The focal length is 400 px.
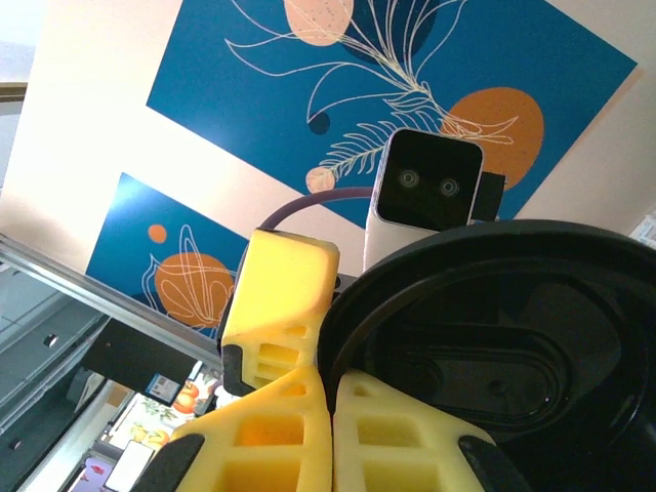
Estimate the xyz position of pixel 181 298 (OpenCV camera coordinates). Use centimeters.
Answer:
(-27.9, 10.2, 77.8)

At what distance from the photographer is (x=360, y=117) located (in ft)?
2.048

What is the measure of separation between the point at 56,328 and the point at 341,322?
543.4 centimetres

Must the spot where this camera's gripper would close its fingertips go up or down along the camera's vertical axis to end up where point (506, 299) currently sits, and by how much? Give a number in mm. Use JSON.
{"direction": "up", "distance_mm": 21}

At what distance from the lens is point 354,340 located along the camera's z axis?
0.083m

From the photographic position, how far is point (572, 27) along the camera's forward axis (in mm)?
553

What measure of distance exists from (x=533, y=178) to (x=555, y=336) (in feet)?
2.026

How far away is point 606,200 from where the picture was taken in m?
0.635

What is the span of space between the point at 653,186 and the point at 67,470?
4981 millimetres

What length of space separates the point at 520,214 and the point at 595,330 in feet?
2.041

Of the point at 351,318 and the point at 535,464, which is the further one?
the point at 535,464

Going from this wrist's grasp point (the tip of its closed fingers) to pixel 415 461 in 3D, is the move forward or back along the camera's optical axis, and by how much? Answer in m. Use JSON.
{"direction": "back", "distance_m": 0.035}

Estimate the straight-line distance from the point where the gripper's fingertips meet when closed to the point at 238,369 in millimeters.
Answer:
28

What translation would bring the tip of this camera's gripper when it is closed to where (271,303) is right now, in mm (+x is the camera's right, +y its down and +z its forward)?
(-15, -20, 3)

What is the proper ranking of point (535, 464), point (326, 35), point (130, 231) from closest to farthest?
point (535, 464) < point (326, 35) < point (130, 231)

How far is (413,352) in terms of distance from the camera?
102 millimetres

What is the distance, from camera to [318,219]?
2.238 feet

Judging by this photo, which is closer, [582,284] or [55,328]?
[582,284]

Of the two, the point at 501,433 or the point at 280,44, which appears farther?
the point at 280,44

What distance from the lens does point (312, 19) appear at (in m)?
0.581

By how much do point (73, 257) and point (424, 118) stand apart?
2.257ft

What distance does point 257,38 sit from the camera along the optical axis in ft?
1.957

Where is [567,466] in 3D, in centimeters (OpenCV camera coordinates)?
(6.5, 5.9, 10.7)

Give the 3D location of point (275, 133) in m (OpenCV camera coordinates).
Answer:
(-0.082, -0.180, 0.646)

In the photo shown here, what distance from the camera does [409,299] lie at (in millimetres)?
79

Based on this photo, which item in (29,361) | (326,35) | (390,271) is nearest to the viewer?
(390,271)

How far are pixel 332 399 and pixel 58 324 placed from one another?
17.942 ft
